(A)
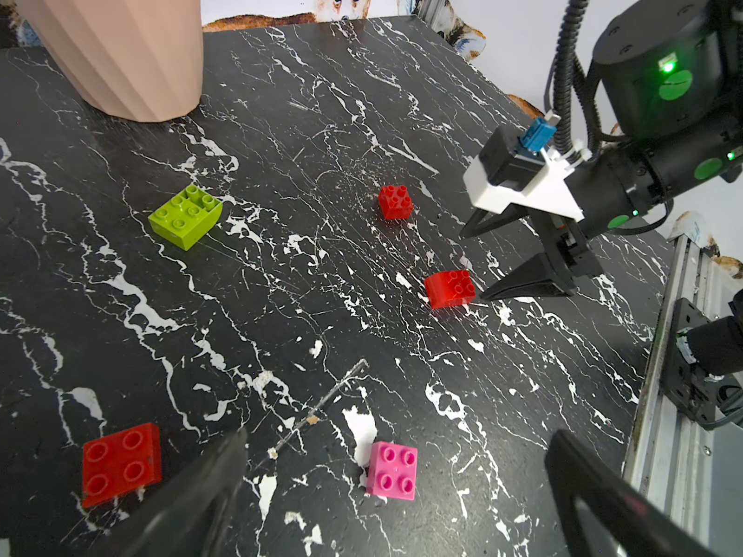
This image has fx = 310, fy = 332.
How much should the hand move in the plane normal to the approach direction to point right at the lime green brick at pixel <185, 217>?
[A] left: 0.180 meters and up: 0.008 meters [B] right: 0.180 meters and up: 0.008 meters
[A]
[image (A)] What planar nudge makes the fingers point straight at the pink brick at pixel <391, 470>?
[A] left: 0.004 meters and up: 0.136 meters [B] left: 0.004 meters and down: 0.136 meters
[B]
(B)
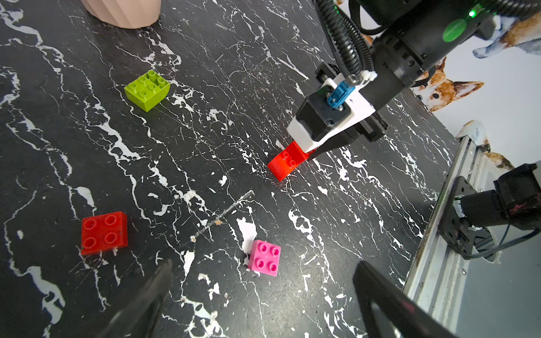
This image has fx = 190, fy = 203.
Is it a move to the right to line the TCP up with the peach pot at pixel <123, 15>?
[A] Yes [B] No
[B]
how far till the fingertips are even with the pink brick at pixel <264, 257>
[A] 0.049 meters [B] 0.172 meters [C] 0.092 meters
[C]
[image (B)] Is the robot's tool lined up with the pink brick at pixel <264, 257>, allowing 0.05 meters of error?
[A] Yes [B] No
[B]
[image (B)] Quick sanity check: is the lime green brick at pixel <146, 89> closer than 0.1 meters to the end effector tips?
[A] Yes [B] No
[B]
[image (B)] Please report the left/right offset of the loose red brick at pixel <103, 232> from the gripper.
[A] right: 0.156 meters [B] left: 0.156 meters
[B]
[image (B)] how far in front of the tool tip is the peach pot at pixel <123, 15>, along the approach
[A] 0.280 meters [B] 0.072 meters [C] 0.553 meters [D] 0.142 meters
[A]
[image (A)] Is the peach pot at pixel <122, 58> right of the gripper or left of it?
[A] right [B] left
[B]
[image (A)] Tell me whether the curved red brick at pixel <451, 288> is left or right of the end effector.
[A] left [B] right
[B]
